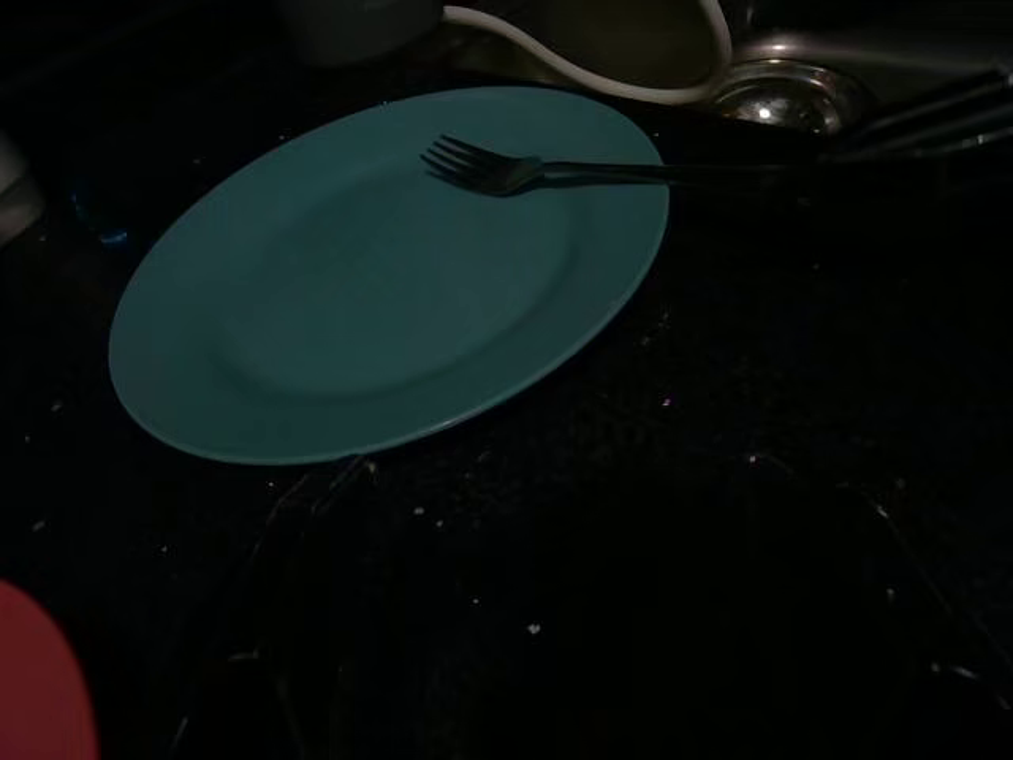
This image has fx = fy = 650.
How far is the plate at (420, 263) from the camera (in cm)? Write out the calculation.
Physical size ≈ 18.4 cm
Opposite edges: (111, 374), (640, 185)
Size in pixels = √((640 - 111)² + (374 - 185)²) = 562 px
Distance from the camera = focal length · physical size / size in pixels = 650 · 18.4 / 562 = 21.3 cm
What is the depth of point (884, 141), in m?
0.18
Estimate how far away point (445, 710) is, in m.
0.13
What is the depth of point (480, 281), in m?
0.22
